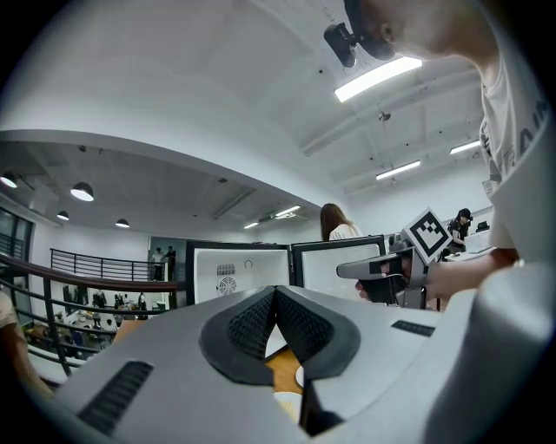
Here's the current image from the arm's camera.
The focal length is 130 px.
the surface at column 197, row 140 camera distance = 1.21 m.
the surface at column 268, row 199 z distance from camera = 4.07 m.
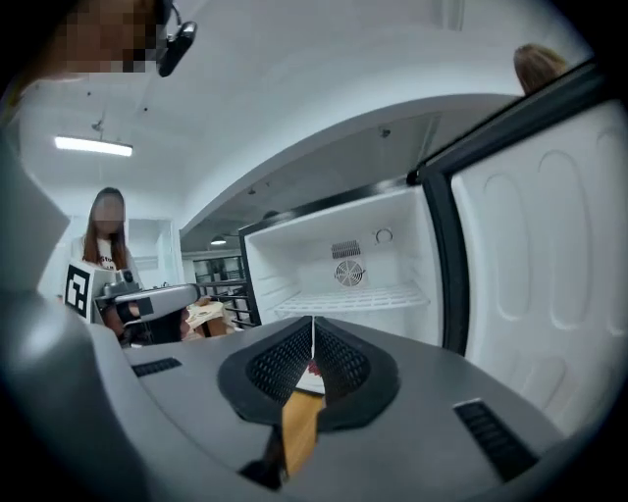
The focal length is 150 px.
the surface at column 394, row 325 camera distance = 0.39 m.
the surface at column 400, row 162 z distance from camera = 2.98 m.
